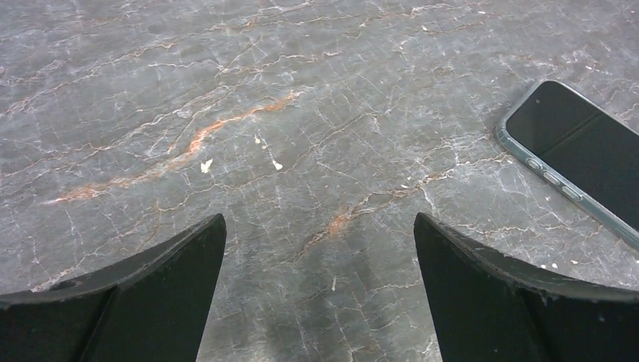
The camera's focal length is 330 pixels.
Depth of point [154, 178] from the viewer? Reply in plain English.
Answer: Measured from the camera, point [154, 178] is 213 mm away.
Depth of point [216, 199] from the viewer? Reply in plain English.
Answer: Measured from the camera, point [216, 199] is 209 mm away.
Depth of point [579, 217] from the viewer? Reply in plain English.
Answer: Measured from the camera, point [579, 217] is 212 mm away.
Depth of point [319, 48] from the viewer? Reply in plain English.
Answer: Measured from the camera, point [319, 48] is 265 mm away.
